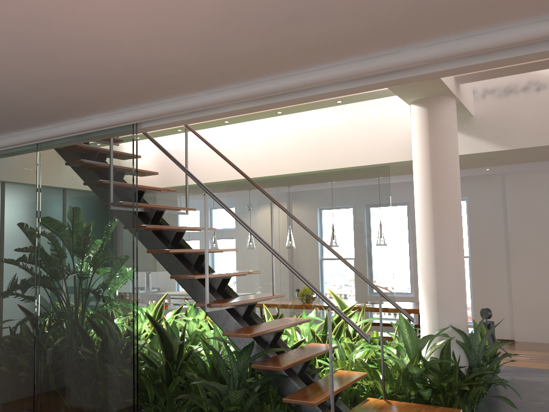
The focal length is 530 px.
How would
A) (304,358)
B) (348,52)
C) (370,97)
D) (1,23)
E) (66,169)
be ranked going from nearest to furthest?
(1,23), (348,52), (304,358), (66,169), (370,97)

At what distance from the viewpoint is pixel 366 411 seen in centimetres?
313

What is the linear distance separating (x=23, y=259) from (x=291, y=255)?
2.60 meters

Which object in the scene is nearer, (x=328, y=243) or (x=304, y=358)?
(x=304, y=358)

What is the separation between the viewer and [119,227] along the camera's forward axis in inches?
128

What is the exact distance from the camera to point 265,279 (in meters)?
5.56

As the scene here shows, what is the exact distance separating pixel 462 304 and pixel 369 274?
1330mm

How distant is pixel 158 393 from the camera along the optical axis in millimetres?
3527

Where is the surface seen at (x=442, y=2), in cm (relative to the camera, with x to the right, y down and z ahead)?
(59, -72, 188)

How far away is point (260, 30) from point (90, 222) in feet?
6.20

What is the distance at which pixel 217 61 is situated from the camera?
2395 mm

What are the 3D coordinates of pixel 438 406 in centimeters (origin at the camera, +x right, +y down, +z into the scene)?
(103, 126, 334)

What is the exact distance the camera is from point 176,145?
6107 mm

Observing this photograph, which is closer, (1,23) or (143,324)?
(1,23)

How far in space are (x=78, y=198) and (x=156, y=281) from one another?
3.03m

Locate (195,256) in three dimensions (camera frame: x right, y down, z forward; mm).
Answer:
(-544, 351, 3658)

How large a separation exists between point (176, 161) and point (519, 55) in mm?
2015

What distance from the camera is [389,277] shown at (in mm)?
4899

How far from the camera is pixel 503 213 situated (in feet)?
28.6

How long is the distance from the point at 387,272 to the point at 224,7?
3.53 metres

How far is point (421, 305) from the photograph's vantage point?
383 cm

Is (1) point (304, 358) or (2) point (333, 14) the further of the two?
(1) point (304, 358)

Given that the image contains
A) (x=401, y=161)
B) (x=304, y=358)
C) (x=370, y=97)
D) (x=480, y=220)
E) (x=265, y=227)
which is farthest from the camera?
(x=480, y=220)
